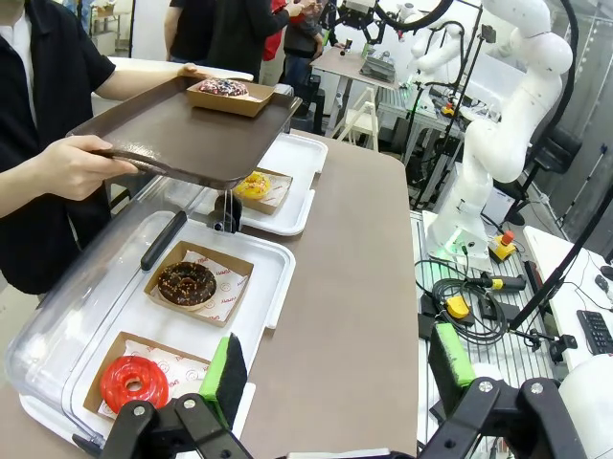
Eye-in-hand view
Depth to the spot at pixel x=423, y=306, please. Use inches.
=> 32.1
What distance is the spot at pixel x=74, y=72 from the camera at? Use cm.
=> 47.2
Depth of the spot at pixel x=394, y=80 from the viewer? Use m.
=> 2.210
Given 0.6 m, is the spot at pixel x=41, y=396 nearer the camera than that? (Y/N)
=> Y
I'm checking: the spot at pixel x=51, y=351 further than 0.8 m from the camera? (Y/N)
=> N
